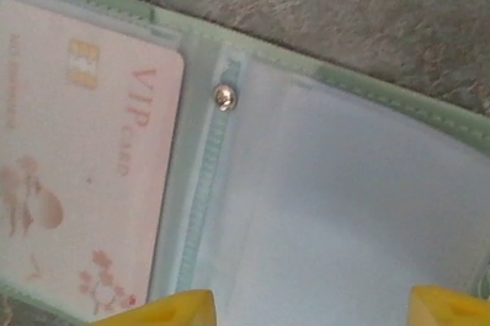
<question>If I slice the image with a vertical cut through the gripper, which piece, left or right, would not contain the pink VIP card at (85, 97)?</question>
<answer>right</answer>
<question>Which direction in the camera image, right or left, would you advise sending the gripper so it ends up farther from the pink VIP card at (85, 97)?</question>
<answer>right</answer>
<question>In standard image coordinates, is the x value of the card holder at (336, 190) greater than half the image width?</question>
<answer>yes</answer>
